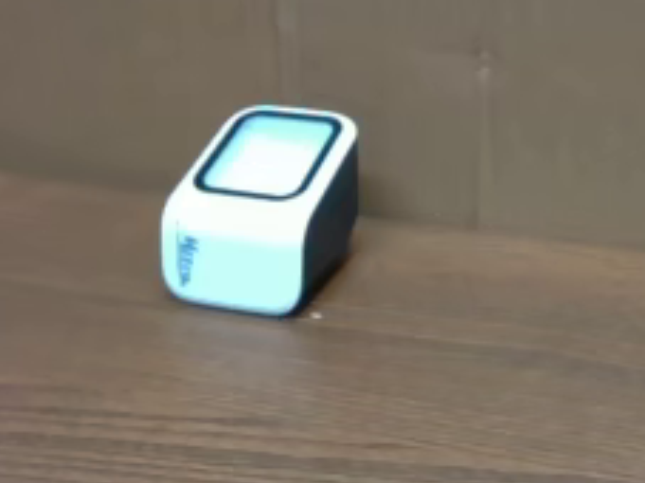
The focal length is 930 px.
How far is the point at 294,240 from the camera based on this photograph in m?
0.522

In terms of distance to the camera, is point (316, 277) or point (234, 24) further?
point (234, 24)

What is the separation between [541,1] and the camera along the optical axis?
0.573 metres

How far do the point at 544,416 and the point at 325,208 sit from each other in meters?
0.186

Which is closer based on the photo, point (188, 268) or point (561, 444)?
point (561, 444)

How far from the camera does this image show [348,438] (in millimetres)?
431

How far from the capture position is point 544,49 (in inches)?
23.00

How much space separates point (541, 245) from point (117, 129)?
0.342 m

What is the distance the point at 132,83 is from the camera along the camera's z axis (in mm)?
729

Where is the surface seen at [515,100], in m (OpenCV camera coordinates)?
(0.130, -0.094, 0.604)

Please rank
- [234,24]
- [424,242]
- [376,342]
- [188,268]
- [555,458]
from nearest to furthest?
[555,458] < [376,342] < [188,268] < [424,242] < [234,24]

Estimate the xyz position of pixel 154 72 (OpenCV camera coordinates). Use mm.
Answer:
(-118, -124, 716)

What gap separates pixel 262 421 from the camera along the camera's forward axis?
452mm

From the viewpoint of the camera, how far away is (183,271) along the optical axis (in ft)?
1.828

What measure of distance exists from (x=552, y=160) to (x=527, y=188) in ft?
0.093

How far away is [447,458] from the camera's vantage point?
411 millimetres

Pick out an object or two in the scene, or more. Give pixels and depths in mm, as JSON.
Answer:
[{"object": "scanner", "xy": [259, 211], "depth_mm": 534}]

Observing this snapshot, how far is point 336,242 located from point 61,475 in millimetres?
227
